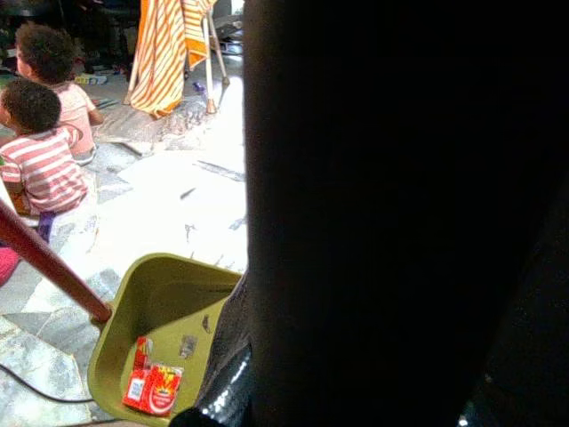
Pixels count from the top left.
So how much further back is point (32, 137) than point (172, 303), then? (in m) Roughly is fine. Answer in a sentence.
Answer: The depth of point (32, 137) exceeds that of point (172, 303) by 0.50 meters.
Of point (215, 231) and the red carton near (154, 389), which one is farther from the camera? Answer in a sentence.
Answer: Of the red carton near (154, 389) and point (215, 231), the more distant from the viewpoint is point (215, 231).
which of point (183, 392) and point (18, 331) does the camera see from farther away
Answer in a sentence.
Answer: For point (183, 392) versus point (18, 331), the deeper object is point (18, 331).
Find which of point (212, 177) and point (187, 412) lies farther from the camera. Answer in a sentence.
Answer: Given point (212, 177) and point (187, 412), the farther one from the lens is point (212, 177).
What's the distance between point (187, 412) and the red carton near (154, 389)? (in m) Roughly is fine. Answer in a sentence.
Answer: The red carton near (154, 389) lies at a distance from point (187, 412) of about 0.55 meters.
